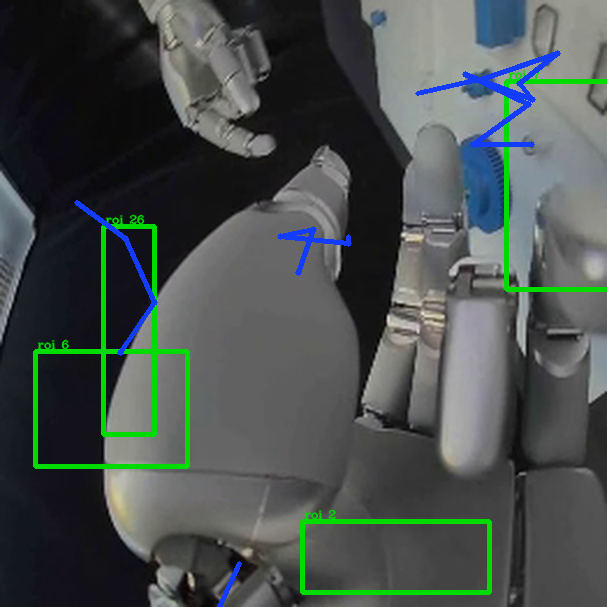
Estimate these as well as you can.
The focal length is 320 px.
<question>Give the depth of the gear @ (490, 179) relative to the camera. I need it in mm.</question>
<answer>180 millimetres.</answer>
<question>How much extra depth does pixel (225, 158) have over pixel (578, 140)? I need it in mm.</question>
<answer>952 millimetres.</answer>
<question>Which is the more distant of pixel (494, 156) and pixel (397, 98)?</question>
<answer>Pixel (397, 98).</answer>
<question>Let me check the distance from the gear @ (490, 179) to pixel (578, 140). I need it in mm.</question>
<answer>75 millimetres.</answer>
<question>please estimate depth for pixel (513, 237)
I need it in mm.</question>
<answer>194 millimetres.</answer>
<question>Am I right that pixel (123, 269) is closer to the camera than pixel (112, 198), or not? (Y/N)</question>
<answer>Y.</answer>
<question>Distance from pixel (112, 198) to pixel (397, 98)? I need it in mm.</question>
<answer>1245 millimetres.</answer>
